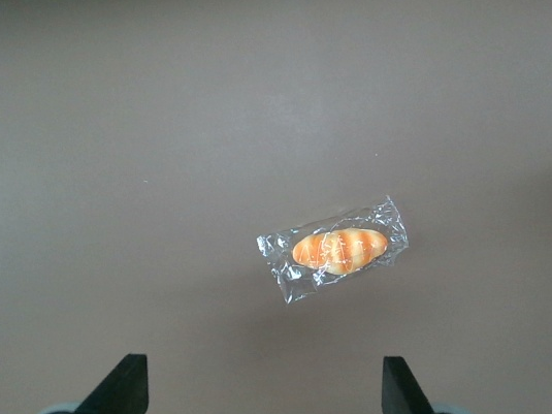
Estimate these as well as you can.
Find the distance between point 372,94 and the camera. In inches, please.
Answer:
22.2 inches
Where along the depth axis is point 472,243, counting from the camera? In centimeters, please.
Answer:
57.4 centimeters
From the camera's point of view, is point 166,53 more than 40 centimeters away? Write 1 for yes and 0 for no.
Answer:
1
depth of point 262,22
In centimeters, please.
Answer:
56.4 centimeters
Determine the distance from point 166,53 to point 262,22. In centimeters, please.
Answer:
14.2 centimeters
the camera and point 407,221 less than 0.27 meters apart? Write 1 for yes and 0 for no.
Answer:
0
